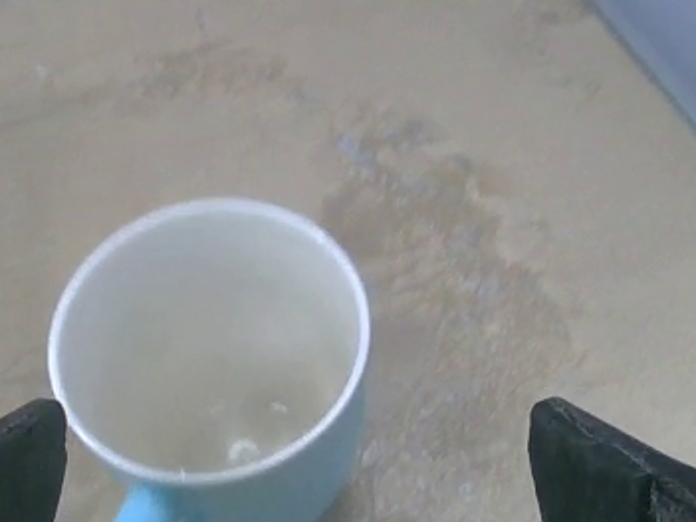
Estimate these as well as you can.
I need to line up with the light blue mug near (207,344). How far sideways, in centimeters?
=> Left 3.0 cm
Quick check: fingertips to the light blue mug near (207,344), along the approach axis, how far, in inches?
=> 3.1 in
